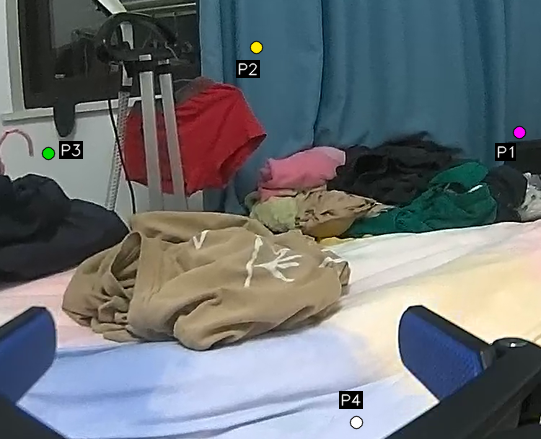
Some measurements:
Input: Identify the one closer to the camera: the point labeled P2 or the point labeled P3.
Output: The point labeled P2.
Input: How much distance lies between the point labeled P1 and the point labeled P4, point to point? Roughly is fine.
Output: 1.5 m.
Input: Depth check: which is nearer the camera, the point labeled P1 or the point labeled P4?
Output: The point labeled P4.
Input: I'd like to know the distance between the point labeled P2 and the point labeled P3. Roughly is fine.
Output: 0.9 m.
